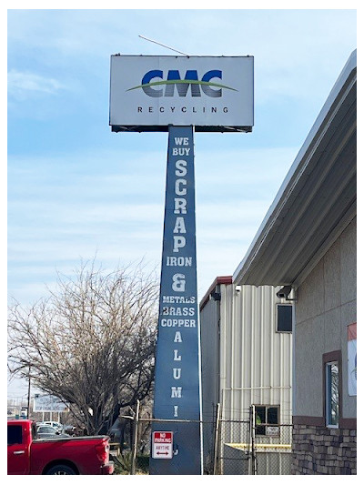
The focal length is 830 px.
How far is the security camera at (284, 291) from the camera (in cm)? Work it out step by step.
Opposite edges: (276, 292), (291, 292)
Physical size ≈ 31.2 cm
Apparent size = 291 - 276 = 15 px
Distance from the camera = focal length · physical size / apparent size = 830 · 31.2 / 15 = 1726.4 cm
